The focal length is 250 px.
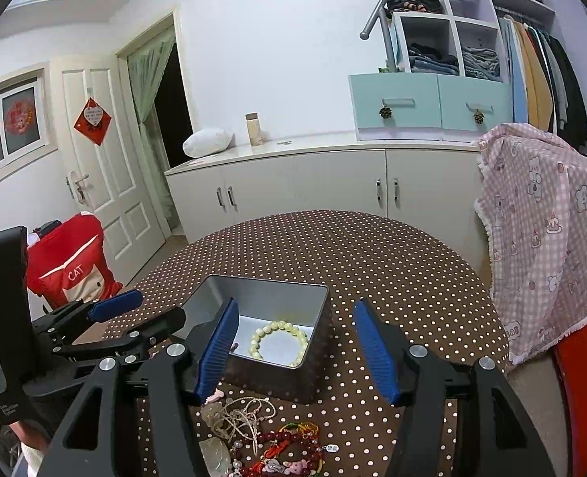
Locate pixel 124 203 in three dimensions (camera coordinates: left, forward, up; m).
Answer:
(1.402, 1.698, 0.293)

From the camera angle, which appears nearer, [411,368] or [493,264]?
[411,368]

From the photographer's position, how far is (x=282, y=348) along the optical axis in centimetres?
24.2

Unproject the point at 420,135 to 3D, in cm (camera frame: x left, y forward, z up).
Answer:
(-51.8, 85.8, 42.5)

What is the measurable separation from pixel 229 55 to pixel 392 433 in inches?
68.55

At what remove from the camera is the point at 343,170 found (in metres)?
0.943

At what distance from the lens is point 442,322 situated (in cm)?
22.4

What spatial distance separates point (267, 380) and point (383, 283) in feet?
0.649

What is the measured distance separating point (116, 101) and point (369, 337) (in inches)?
94.02

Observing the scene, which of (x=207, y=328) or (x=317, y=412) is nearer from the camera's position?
(x=207, y=328)

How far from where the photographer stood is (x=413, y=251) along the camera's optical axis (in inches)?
13.73

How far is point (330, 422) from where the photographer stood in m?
0.164

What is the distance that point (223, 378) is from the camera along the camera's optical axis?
0.676 ft

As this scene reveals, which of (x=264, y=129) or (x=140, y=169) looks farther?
(x=140, y=169)

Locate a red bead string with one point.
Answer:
(285,457)

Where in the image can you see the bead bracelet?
(279,342)

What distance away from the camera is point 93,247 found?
76.2cm

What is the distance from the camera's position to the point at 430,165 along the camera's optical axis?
2.673 ft

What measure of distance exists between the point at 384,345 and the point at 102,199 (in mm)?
2047
